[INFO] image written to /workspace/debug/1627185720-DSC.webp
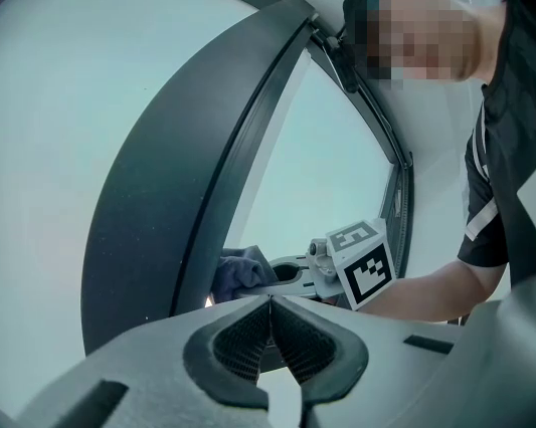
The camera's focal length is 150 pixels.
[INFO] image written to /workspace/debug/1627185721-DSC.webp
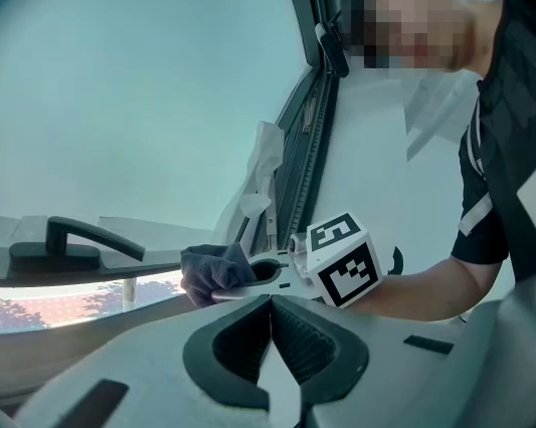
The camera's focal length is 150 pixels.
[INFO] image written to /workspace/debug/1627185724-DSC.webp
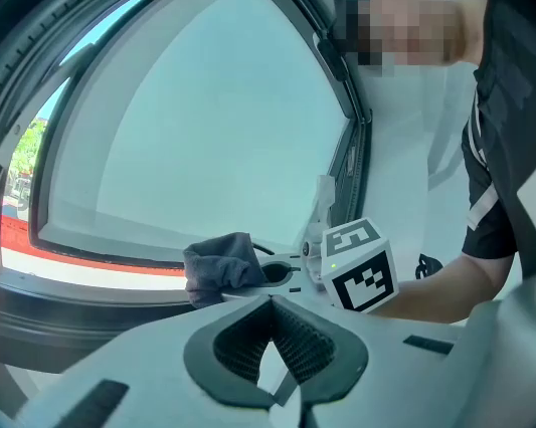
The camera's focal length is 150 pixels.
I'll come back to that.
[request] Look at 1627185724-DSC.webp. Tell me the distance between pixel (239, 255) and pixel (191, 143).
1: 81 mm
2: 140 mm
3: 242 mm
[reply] 3
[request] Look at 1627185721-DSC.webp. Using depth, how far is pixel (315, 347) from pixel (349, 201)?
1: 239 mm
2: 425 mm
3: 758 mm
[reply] 2
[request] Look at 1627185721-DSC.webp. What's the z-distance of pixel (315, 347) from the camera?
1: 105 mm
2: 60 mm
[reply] 2
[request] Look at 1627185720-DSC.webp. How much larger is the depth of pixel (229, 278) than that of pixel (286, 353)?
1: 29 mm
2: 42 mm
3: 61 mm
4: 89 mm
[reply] 4
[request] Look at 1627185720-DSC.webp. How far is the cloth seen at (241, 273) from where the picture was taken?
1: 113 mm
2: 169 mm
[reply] 2
